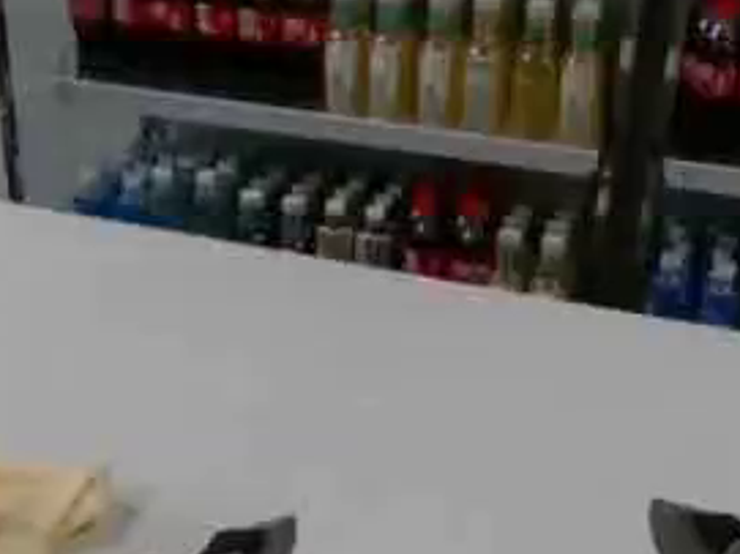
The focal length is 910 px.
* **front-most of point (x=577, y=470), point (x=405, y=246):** point (x=577, y=470)
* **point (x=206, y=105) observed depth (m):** 1.4
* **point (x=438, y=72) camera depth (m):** 1.4
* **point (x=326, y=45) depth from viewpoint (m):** 1.4
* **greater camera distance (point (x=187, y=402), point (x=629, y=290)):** point (x=629, y=290)
